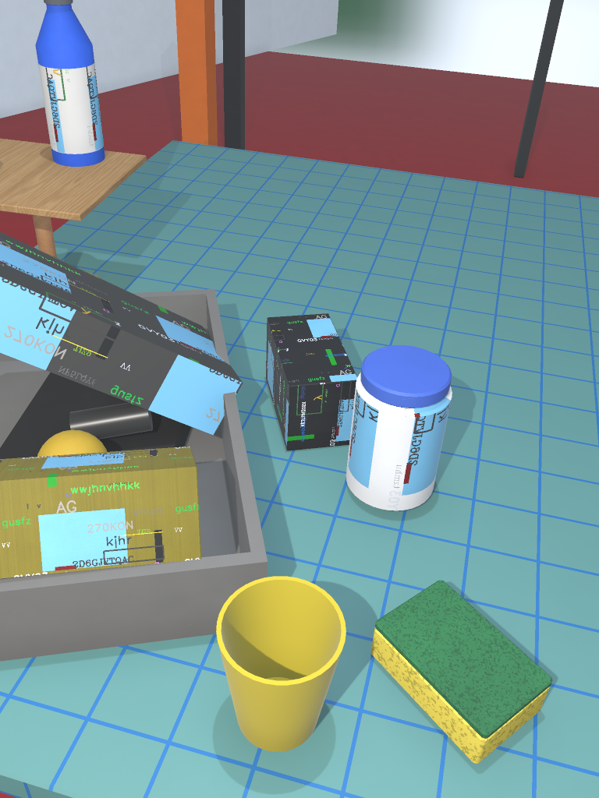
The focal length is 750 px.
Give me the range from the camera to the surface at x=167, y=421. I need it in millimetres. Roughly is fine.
Roughly 724 mm.
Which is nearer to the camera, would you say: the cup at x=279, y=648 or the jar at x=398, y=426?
The cup is closer to the camera.
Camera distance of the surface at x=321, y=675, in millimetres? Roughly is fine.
441 mm or so.
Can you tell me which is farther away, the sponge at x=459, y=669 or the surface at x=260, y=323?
That would be the surface at x=260, y=323.
